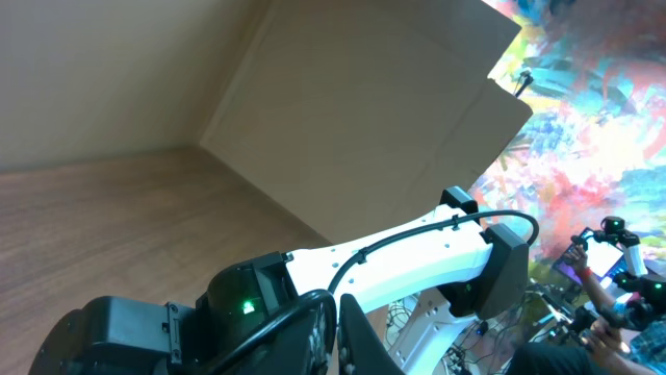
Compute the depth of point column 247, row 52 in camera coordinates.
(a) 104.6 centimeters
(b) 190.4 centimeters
a
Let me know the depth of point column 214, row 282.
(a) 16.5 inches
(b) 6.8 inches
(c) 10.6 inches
c
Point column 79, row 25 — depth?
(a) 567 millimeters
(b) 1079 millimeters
a
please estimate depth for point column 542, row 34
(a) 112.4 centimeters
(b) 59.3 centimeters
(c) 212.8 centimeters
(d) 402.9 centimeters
c
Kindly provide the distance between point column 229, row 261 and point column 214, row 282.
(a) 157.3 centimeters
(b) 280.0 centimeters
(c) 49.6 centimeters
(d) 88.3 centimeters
c
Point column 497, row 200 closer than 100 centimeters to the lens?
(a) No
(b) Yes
a
